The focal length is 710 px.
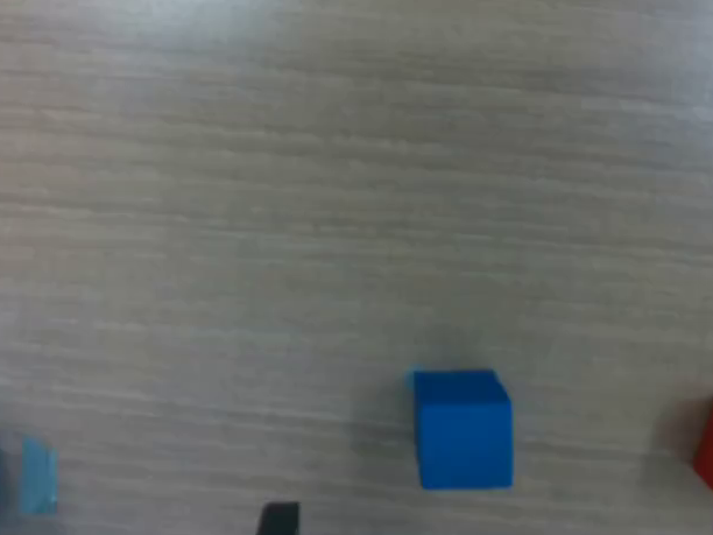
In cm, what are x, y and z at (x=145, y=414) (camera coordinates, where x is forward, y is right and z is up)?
(22.1, -6.5, -4.5)

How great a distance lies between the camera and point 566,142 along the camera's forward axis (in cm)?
20.7

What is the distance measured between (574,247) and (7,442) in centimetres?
18.3

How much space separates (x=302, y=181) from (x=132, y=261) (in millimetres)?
56

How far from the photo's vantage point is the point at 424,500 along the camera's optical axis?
0.23 meters

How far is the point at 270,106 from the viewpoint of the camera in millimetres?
204

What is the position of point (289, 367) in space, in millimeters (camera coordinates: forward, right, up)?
(219, -21, -31)

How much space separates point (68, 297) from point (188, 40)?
83 mm

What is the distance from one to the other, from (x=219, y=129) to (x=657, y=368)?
15.0cm

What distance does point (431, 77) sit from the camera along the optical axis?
0.20m

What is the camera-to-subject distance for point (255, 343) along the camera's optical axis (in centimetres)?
21.7

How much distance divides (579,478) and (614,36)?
0.13m

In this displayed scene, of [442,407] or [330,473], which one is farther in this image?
[330,473]

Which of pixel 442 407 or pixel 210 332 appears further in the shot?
pixel 210 332

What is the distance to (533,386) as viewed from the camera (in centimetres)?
22.0

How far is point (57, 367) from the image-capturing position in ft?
0.71

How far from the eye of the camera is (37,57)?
7.92 inches

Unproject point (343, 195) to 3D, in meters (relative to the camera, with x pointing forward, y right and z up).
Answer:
(0.209, -0.004, 0.021)

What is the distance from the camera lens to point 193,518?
22.8 centimetres

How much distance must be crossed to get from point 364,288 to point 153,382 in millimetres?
71

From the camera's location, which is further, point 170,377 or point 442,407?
point 170,377
